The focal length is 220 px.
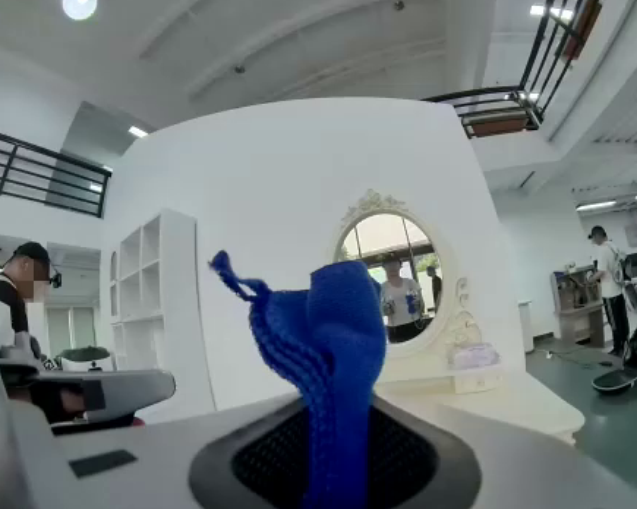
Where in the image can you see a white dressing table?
(520,410)

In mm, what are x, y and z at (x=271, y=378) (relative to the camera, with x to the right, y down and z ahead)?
(-247, 615, 1007)

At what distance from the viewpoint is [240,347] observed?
1112 millimetres

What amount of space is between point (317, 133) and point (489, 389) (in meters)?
1.374

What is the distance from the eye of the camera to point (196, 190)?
1429mm

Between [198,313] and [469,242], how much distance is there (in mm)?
1481

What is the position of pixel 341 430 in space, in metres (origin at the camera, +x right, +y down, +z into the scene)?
(0.007, 0.066, 0.067)

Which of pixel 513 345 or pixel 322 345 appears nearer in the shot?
pixel 322 345

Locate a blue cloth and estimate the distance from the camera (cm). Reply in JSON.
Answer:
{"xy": [322, 337], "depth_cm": 8.7}

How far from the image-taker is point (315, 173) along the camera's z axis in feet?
3.490

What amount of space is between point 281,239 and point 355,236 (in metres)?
0.351

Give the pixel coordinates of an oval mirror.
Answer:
[406, 264]

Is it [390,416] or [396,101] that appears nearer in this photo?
[390,416]

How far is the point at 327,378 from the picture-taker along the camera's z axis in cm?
7.8

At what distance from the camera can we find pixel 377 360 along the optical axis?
0.272 ft

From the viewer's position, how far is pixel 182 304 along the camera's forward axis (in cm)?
117.5

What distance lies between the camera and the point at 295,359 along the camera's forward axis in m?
0.089

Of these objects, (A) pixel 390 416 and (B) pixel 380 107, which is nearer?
(A) pixel 390 416

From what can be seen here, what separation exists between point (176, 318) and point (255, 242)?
0.627 meters

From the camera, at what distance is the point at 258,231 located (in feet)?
3.733
